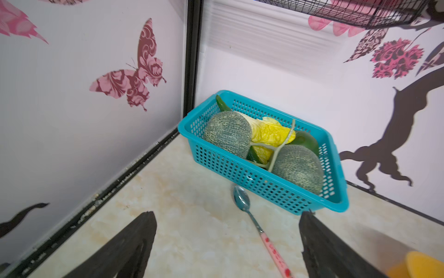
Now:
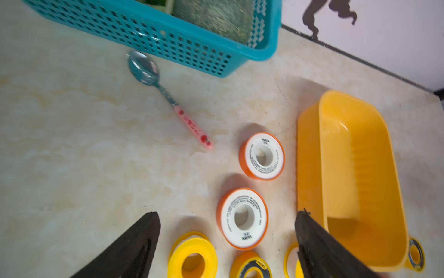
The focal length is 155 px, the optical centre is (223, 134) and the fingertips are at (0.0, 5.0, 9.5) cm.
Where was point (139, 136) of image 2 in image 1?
[233, 253]
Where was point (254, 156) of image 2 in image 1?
out of view
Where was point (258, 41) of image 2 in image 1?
[329, 194]
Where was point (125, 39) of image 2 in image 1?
[235, 178]
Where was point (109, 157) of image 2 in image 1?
[211, 267]
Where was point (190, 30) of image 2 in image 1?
[286, 184]
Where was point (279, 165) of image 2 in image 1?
out of view
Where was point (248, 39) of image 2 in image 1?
[320, 190]
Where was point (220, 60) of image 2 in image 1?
[300, 203]
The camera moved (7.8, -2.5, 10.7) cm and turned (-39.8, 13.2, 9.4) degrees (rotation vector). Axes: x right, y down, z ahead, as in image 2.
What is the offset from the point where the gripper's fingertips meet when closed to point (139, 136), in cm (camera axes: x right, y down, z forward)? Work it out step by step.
In image 1: (233, 253)
Lens distortion: small
Corrected for the turn = (233, 253) rotated by (39.8, -13.2, -9.4) degrees = (205, 128)
Disparity in x = 205 − 139 = 66 px
Pixels from centre = 205 − 223 = -18 px
Depth = (focal length × move right − pixels from centre × move ahead) / disparity = (155 × 7.8 − (-18) × 10.7) / 66 = (1209 − (-192.6)) / 66 = 1401.6 / 66 = 21.2 cm
Right of the camera = (x − centre x) × depth / focal length = (139 − 223) × 21.2 / 155 = -11.5 cm
Down from the camera = (y − centre y) × depth / focal length = (136 − 134) × 21.2 / 155 = 0.3 cm
From the fingertips = (right, down, depth) − fingertips = (-11.5, 0.3, 21.2) − (0.0, 5.0, 9.5) = (-11.5, -4.7, 11.7) cm
Between the fingers? no
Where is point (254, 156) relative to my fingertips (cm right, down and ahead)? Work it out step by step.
In image 1: out of view, so can't triangulate
Depth by eye ≈ 23.5 cm
Right of the camera = (x − centre x) × depth / focal length = (254 − 223) × 23.5 / 155 = 4.7 cm
Down from the camera = (y − centre y) × depth / focal length = (156 − 134) × 23.5 / 155 = 3.3 cm
From the fingertips = (right, down, depth) − fingertips = (4.7, 3.3, 23.5) − (0.0, 5.0, 9.5) = (4.7, -1.7, 14.0) cm
Between the fingers? no
